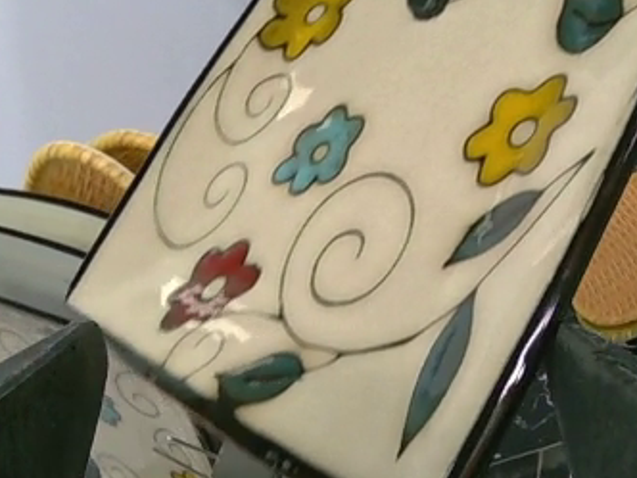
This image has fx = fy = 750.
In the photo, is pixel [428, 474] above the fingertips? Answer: No
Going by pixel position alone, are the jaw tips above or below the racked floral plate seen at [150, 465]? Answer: Above
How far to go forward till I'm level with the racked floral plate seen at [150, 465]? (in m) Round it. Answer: 0.11 metres
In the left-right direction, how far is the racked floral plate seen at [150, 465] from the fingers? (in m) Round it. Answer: Left 0.12 metres
